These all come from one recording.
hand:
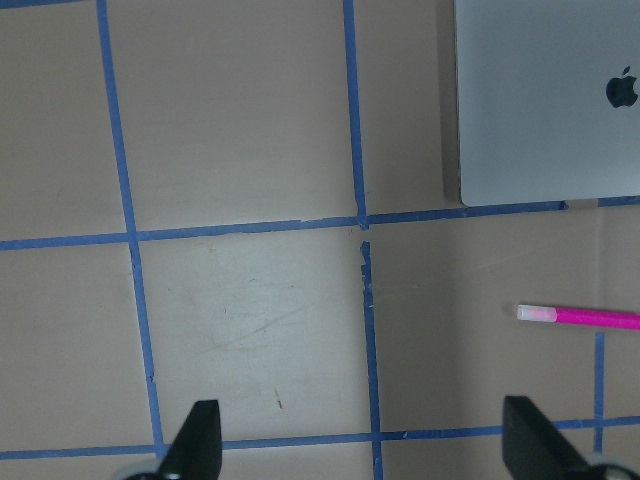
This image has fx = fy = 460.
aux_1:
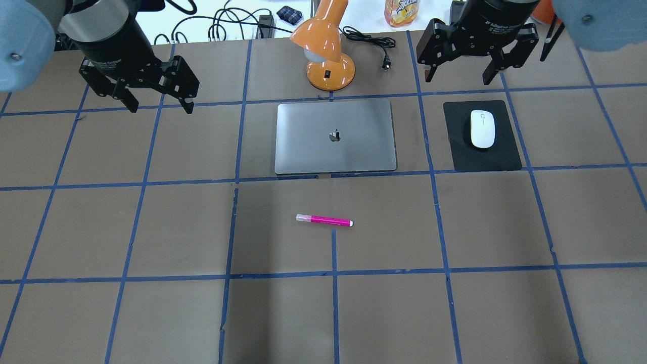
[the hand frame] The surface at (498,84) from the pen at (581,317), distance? 25.1 centimeters
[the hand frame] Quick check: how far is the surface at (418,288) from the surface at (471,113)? 18.2 centimeters
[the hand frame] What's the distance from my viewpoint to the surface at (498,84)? 44.6 centimeters
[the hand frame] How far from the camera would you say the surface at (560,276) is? 48.0 centimeters
